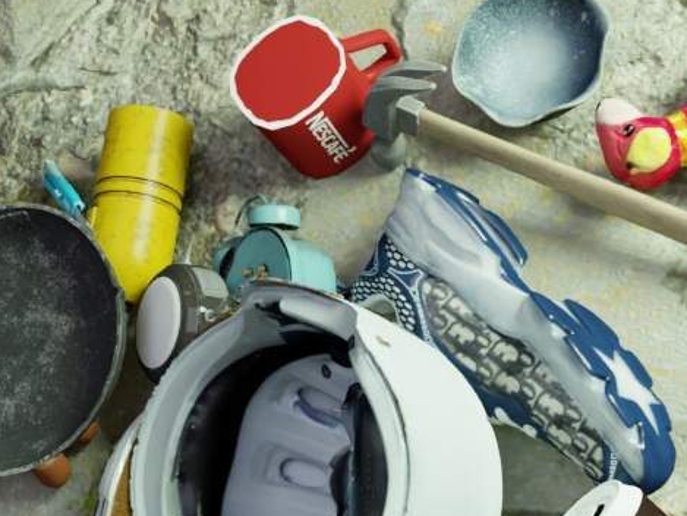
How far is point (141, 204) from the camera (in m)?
1.005
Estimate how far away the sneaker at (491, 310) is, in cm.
89.0
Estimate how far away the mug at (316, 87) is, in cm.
98.4
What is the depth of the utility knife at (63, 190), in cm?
105.7
